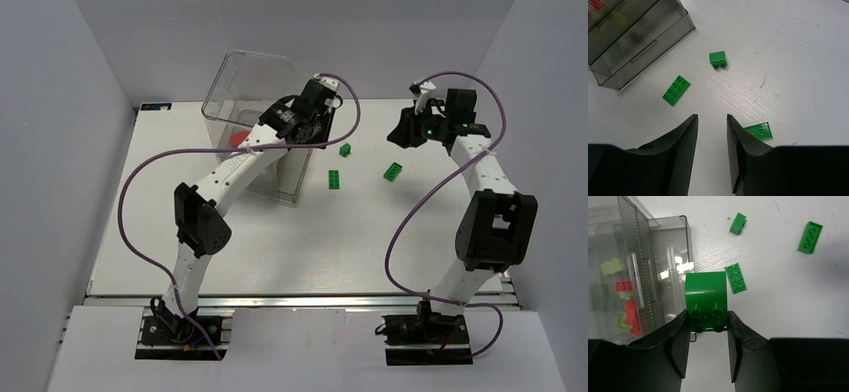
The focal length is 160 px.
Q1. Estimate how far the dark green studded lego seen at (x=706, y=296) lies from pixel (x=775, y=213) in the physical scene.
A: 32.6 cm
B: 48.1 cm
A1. A

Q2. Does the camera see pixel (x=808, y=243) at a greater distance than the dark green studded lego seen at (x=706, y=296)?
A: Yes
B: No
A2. A

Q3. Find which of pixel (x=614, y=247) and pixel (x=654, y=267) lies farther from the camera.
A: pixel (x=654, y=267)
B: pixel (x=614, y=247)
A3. A

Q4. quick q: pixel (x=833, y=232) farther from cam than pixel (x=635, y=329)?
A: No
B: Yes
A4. B

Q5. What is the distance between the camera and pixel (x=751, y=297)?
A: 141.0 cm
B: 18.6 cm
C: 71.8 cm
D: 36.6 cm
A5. D

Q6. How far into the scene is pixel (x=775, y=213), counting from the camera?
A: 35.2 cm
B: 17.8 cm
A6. A

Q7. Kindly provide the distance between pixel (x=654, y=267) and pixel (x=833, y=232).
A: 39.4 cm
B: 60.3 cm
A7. A

